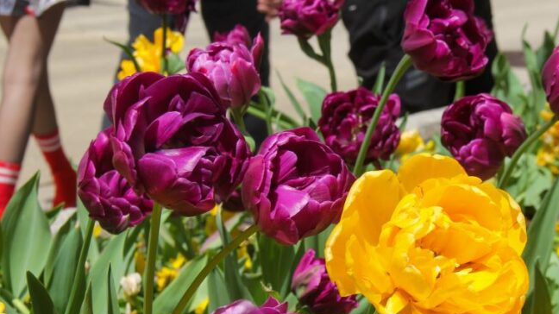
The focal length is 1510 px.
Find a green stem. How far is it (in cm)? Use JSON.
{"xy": [146, 312], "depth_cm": 82.8}
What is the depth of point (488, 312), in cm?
73.8
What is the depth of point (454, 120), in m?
0.937
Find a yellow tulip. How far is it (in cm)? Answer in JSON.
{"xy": [433, 253], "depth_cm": 74.5}
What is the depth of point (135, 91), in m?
0.759
